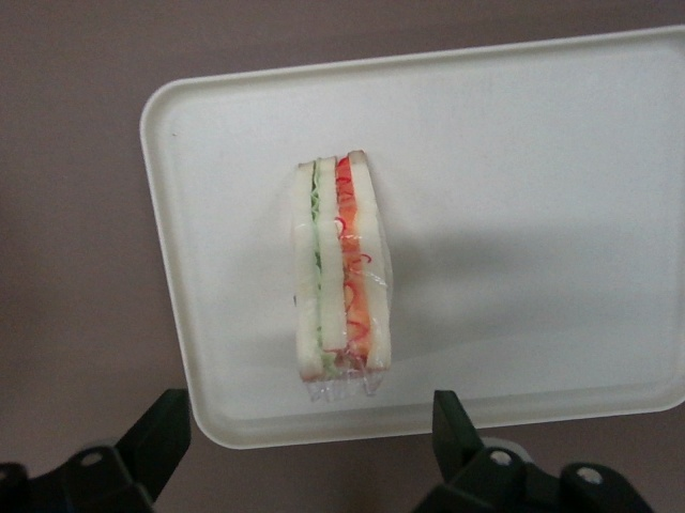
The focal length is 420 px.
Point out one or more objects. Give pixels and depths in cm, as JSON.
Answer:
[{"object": "sandwich", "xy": [340, 271], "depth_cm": 21.3}, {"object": "tray", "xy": [557, 160], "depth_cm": 27.8}]

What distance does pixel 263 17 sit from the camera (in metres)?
0.265

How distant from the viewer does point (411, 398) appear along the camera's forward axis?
31.4cm

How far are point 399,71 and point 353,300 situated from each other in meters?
0.159

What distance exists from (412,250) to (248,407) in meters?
0.172

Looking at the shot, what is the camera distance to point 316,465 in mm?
330

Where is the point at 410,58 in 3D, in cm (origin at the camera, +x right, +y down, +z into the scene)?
(4.1, -12.9, 26.1)

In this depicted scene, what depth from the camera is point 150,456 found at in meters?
0.119

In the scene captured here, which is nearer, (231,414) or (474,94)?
(474,94)

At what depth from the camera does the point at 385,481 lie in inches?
13.07

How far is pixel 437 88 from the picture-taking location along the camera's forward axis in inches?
10.63

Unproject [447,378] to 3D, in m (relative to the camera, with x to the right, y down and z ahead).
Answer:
(0.077, 0.088, 0.310)

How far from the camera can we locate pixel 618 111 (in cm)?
27.2

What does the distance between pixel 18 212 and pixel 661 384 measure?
0.485 metres

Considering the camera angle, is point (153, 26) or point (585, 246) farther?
point (585, 246)

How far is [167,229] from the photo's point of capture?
286 millimetres

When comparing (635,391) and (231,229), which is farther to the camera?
(635,391)

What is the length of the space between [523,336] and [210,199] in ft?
0.803
